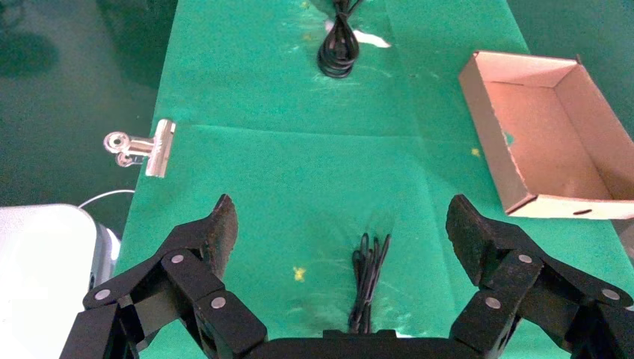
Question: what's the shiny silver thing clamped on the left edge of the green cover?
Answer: a metal bulldog-style clip

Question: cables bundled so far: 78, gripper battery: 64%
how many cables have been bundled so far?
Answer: 78 cables

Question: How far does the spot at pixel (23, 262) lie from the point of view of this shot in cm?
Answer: 65.7

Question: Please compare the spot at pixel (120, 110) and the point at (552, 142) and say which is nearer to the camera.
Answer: point at (552, 142)

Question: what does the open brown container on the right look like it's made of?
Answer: It looks like it's made of cardboard.

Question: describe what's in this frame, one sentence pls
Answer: A black two-fingered gripper is over a green-covered surface with two bundles of black cable, a metal clip at the left edge, an open brown box on the right and a white object at lower left.

